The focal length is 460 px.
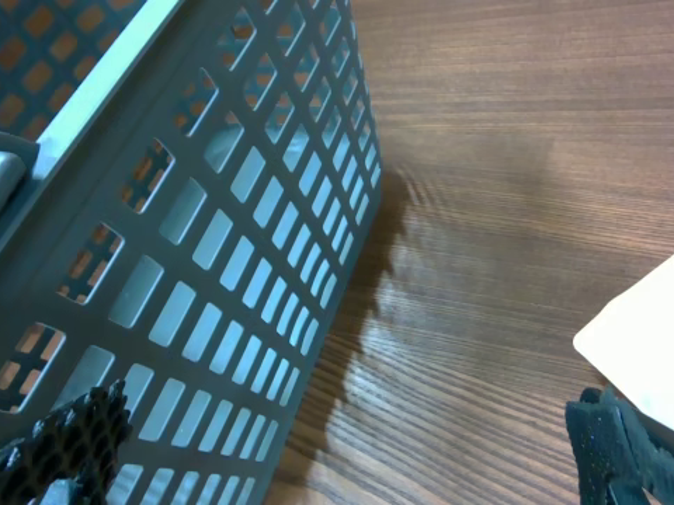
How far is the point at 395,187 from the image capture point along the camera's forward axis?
0.43 metres

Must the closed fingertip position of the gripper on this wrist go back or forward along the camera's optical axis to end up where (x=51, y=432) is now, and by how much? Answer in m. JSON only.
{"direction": "back", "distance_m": 0.021}

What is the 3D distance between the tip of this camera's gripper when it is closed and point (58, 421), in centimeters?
5.2

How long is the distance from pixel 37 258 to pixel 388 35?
1.696 ft

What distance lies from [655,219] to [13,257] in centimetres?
38.1

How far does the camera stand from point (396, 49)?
53.0 centimetres

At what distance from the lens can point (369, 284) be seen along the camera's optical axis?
386mm

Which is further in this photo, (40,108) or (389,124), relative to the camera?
(389,124)

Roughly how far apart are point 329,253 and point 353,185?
0.05m

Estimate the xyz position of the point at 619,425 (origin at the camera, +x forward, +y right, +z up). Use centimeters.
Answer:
(7.7, 4.9, -3.0)

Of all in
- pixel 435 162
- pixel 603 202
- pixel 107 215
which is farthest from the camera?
pixel 435 162

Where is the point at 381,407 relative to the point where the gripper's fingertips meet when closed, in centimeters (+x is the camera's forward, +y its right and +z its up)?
(23.6, 3.1, -7.9)

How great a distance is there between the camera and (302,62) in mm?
248

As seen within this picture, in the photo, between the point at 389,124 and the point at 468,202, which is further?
the point at 389,124

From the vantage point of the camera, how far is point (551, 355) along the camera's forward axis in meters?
0.31

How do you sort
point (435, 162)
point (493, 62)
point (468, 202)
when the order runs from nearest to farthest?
point (468, 202) → point (435, 162) → point (493, 62)

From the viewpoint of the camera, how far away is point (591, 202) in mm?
351

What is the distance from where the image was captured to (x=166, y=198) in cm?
17.0

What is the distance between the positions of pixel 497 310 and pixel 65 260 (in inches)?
11.25

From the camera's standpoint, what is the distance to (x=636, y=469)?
74 millimetres

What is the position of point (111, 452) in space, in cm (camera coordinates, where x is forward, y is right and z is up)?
(9.2, -4.6, -4.1)

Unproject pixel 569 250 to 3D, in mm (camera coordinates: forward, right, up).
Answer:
(339, 176, 2)

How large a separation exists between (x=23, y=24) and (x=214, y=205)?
293 millimetres

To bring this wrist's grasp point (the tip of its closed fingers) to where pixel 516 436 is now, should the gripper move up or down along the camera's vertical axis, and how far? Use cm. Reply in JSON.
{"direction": "down", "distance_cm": 8.6}

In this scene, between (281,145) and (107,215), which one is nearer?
(107,215)

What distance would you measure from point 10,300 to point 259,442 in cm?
19.9

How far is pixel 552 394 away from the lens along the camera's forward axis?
295 millimetres
